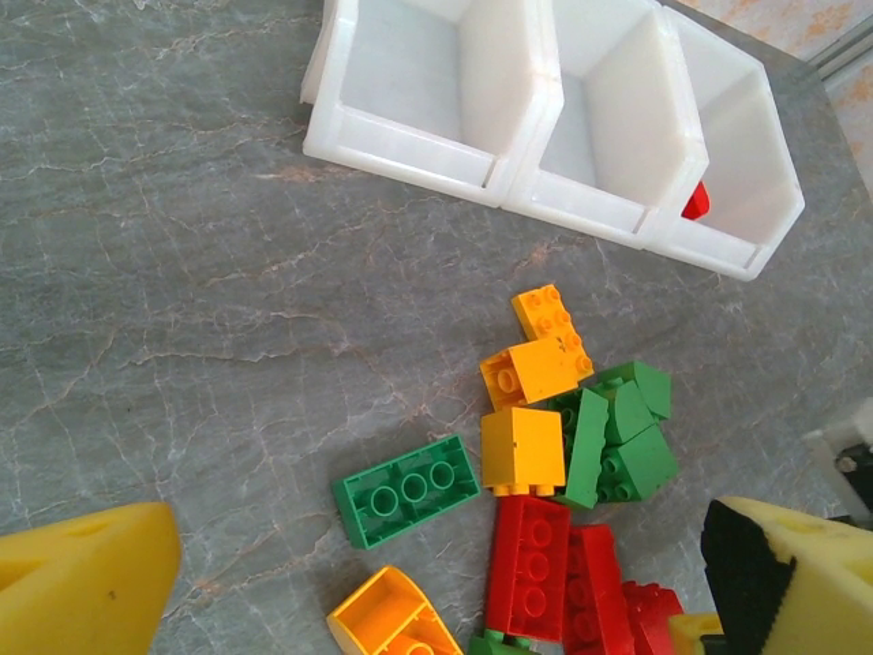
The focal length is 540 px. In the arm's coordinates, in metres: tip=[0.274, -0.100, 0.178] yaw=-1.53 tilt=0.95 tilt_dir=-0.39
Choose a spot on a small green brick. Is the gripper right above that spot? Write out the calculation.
Small green brick: at (583, 410)
Going straight down, the gripper lands at: (249, 538)
Error right in the image ≈ 0.167 m
Error up in the image ≈ 0.066 m
Image right, in the arm's axes = (cos(yaw), sin(yaw)) = (cos(-1.53), sin(-1.53)) = (0.041, -0.999)
Image up, in the arm's axes = (-sin(yaw), cos(yaw)) = (0.999, 0.041)
Move = error right × image right + error up × image up = 0.167 × (0.041, -0.999) + 0.066 × (0.999, 0.041) = (0.073, -0.164) m
Goal = tip + move = (0.274, -0.100) + (0.073, -0.164) = (0.347, -0.264) m
Length of the move = √(0.073² + (-0.164)²) = 0.180 m
Lined up (within 0.02 m)? 0.180 ≥ 0.02, so no
